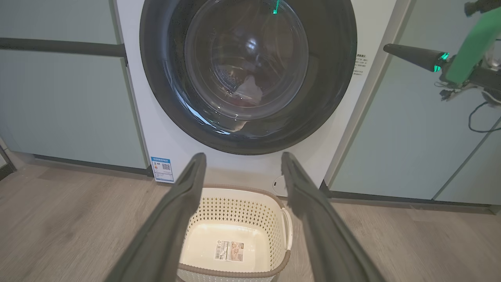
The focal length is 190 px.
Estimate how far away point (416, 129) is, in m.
0.535
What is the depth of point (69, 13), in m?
0.426
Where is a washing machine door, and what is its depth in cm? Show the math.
Location: (156, 78)
Endpoints: (146, 77), (350, 77)
Size in pixels = 350 - 146 = 204 px
True size ~ 48.1 cm
Distance = focal length * true size / size in pixels = 190 * 48.1 / 204 = 44.8 cm
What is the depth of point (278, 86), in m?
0.492
